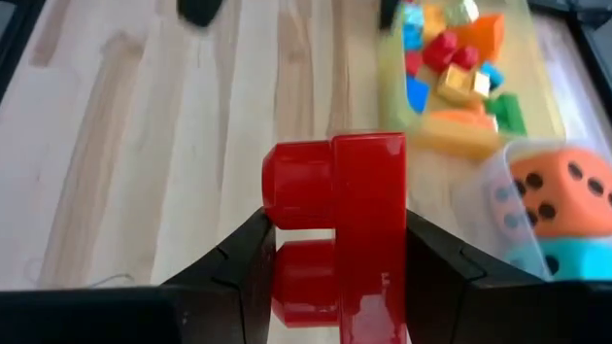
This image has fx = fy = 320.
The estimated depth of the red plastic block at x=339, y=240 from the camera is 8.3 centimeters.
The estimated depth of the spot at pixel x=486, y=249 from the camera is 29.2 centimeters.
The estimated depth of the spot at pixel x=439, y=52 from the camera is 38.4 centimeters.
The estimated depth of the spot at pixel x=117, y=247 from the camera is 24.5 centimeters.
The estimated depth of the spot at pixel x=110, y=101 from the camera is 28.8 centimeters.
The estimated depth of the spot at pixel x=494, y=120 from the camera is 35.0 centimeters.
